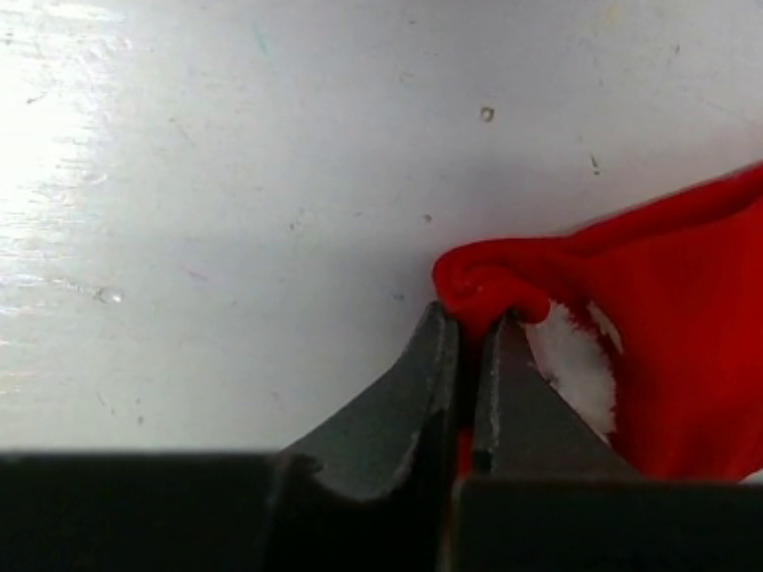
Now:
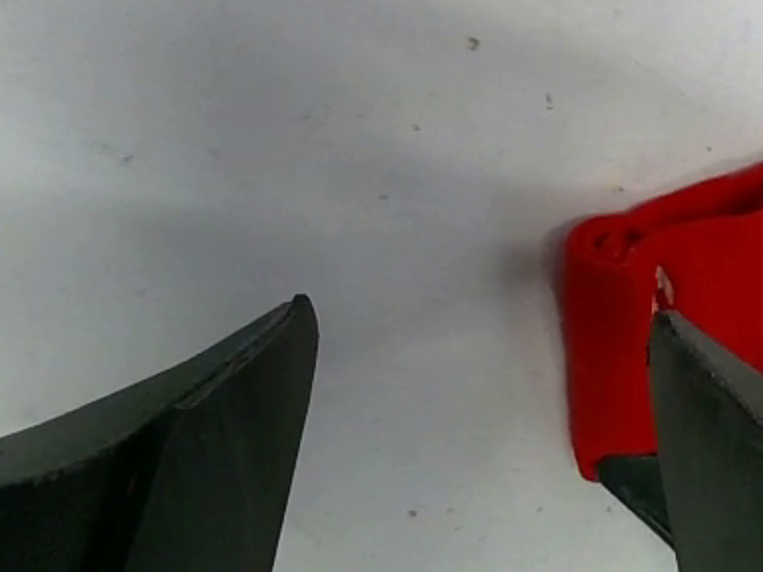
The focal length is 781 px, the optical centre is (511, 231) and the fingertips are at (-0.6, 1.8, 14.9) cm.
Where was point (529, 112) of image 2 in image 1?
[571, 181]
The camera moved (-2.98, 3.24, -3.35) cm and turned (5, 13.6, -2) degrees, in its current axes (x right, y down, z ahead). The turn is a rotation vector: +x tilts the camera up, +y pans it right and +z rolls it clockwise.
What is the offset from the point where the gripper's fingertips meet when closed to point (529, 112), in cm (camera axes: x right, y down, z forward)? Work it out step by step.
Same point in image 1: (571, 181)
Lens distortion: small
With the camera's turn undone = (571, 181) rotated by (-5, -13.6, 2) degrees = (385, 248)
Parallax in x = 385 - 529 = -144 px
Pixels from centre = 385 - 511 = -126 px
Depth = (focal length · move right - pixels from centre · move ahead) / parallax = (781 · (-2.98) - (-126) · (-3.35)) / (-144) = (-2327.38 - 422.1) / (-144) = -2749.48 / (-144) = 19.1 cm
Right of the camera = (x - centre x) · depth / focal length = (529 - 511) · 19.1 / 781 = 0.4 cm
Down from the camera = (y - centre y) · depth / focal length = (112 - 231) · 19.1 / 781 = -2.9 cm
Offset = (right, down, depth) - fingertips = (0.4, -2.9, 19.1) - (-0.6, 1.8, 14.9) = (1.0, -4.7, 4.2) cm
Is that point where the fingertips would close? no
